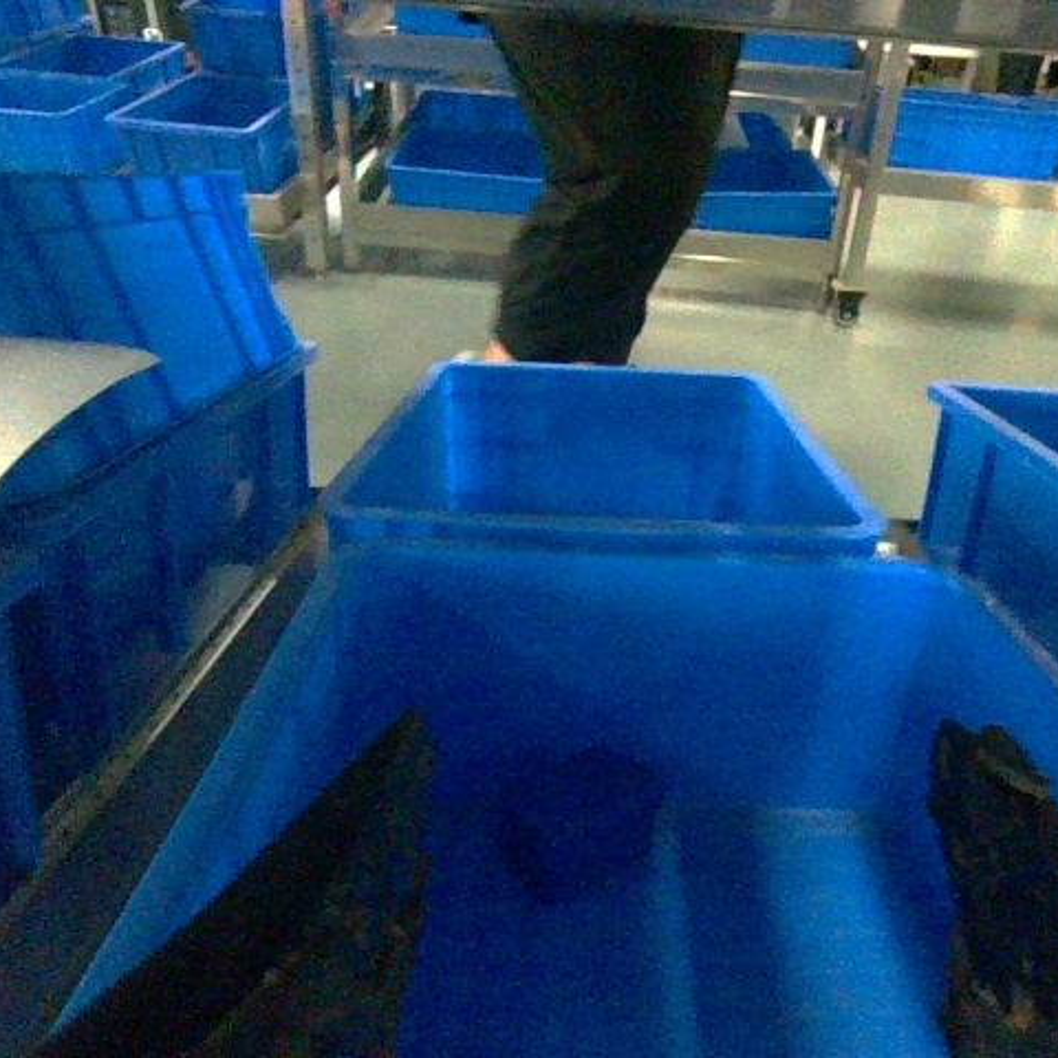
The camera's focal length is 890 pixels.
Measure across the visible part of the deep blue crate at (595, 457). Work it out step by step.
Actual size ≈ 31.9 cm
Endpoints: (361, 453), (835, 463)
Size in pixels = √((835 - 361)² + (463 - 453)²) = 474 px
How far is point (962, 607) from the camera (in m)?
0.432
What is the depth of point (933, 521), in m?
0.878
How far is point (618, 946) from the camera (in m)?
0.420
